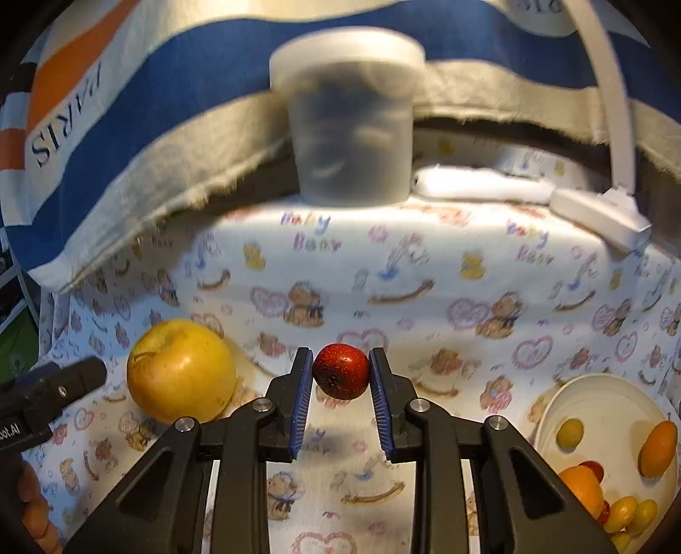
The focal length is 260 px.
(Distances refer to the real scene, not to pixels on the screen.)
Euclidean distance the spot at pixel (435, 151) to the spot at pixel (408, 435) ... 236 mm.
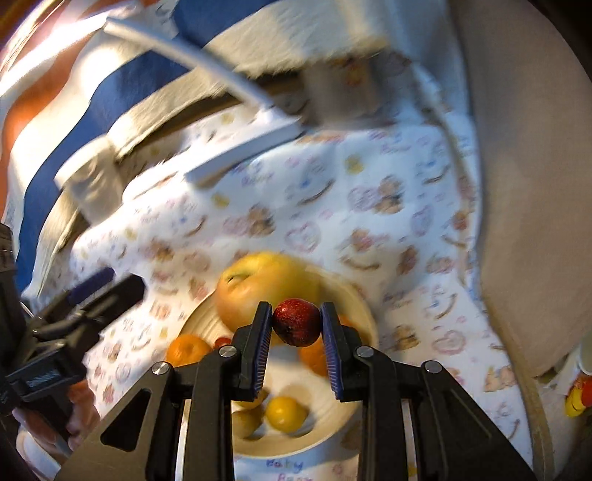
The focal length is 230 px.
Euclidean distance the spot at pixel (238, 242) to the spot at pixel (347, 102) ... 184 mm.
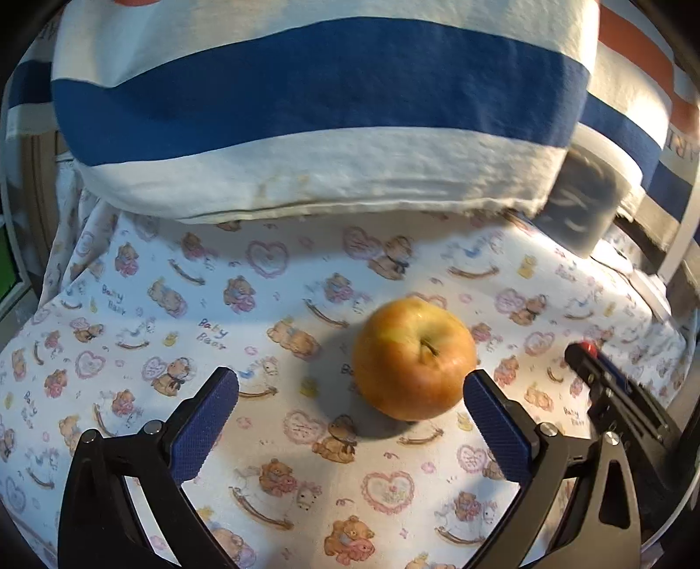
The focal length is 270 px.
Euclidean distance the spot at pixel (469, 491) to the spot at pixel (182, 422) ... 191 mm.
